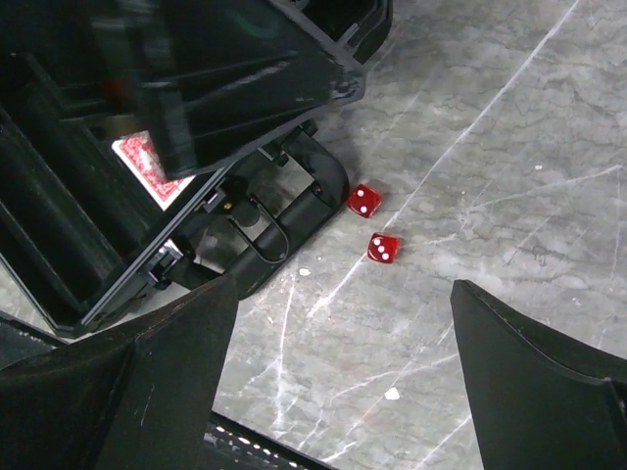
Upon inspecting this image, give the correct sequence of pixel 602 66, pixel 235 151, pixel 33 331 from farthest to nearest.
pixel 33 331 → pixel 602 66 → pixel 235 151

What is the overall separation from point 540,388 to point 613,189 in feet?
0.741

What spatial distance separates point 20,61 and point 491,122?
353 mm

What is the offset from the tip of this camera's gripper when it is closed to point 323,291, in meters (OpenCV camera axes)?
(-0.002, 0.022, 0.158)

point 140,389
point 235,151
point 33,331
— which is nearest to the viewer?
point 140,389

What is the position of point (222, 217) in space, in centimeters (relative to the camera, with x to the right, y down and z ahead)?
(-6.7, -1.3, 32.7)

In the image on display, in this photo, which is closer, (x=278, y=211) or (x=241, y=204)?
(x=241, y=204)

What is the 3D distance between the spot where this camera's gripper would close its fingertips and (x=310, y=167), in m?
0.135

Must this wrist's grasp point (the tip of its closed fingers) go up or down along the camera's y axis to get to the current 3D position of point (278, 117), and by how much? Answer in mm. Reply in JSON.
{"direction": "up", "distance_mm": 61}

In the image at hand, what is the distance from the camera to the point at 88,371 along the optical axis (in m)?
0.074

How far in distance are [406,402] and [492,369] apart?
8.47 inches

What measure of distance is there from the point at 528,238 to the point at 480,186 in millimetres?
45

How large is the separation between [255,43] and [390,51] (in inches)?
6.58

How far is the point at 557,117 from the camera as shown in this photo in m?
0.246

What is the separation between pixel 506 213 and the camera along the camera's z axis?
26.1 centimetres

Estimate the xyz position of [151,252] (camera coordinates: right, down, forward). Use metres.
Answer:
(-0.105, 0.011, 0.290)

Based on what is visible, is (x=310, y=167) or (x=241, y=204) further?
(x=241, y=204)

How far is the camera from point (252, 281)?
0.305 meters

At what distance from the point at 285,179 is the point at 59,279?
0.186 meters

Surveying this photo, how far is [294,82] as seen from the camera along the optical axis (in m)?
0.152

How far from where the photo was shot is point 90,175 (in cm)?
34.7

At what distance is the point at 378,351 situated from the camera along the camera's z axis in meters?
0.297

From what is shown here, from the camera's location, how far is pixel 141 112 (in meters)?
0.121

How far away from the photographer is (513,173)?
25.7cm

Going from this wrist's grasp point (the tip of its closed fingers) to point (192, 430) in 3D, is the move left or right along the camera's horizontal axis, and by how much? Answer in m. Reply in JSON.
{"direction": "left", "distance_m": 0.042}

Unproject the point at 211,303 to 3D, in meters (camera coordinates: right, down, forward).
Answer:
(-0.030, 0.020, 0.128)
